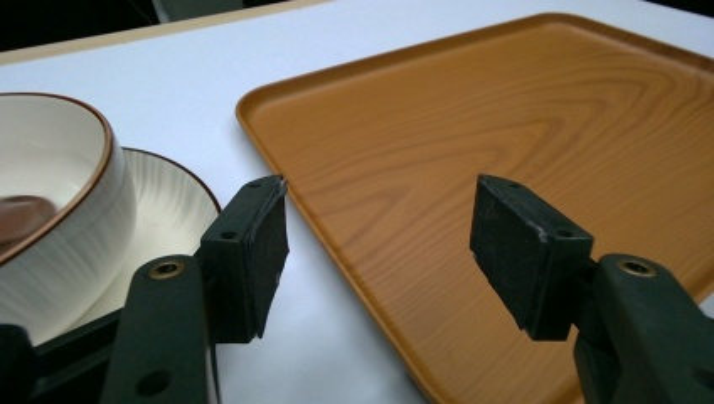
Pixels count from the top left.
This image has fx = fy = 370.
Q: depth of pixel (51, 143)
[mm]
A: About 154 millimeters.
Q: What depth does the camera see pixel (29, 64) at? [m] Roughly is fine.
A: About 0.33 meters.
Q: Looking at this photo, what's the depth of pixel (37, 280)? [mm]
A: About 102 millimeters.
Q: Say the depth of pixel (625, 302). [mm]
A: About 62 millimeters.
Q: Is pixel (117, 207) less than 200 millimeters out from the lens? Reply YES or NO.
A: YES.
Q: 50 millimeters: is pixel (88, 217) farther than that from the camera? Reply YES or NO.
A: YES.
